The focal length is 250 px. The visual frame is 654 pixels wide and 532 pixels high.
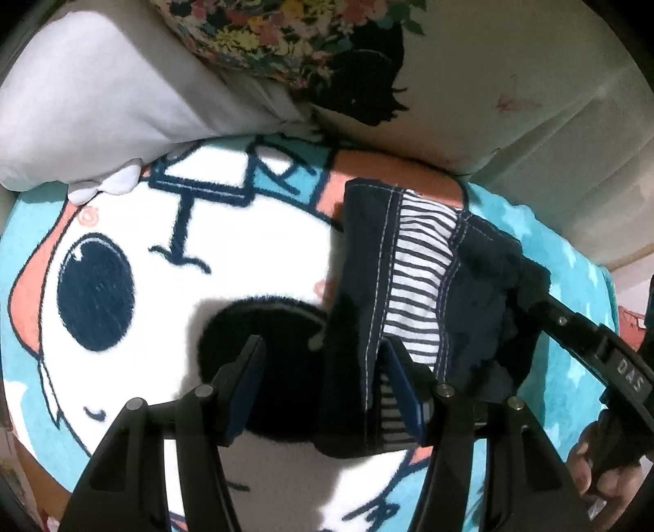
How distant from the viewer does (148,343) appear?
0.13m

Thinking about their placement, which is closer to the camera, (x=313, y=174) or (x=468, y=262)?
(x=468, y=262)

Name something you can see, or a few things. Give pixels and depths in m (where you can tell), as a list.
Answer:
- floral cushion [286,37]
- navy pants [408,266]: 0.121 m
- white pillow [101,102]
- cartoon blanket [163,254]: 0.152 m
- cream pillow [510,82]

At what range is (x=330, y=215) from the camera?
0.18 m

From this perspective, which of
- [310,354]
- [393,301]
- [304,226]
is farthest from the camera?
[304,226]

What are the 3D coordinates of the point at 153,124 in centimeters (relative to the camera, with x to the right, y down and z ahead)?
(-13.0, -11.3, 13.1)

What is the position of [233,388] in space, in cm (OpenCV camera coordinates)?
(-3.1, 3.9, 7.6)

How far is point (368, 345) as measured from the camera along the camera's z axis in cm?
10.9

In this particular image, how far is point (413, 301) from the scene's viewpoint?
12.0 centimetres

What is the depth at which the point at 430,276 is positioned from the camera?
0.12 metres

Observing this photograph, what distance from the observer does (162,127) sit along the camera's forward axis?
0.14 metres

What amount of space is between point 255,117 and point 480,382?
24.8cm

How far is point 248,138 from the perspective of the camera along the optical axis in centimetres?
18.9

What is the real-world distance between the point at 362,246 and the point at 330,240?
5.1 cm

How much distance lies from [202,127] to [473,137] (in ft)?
0.69

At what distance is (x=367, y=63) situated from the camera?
0.10 meters

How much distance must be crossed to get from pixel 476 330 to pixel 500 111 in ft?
0.46

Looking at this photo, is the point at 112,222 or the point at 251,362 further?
the point at 112,222
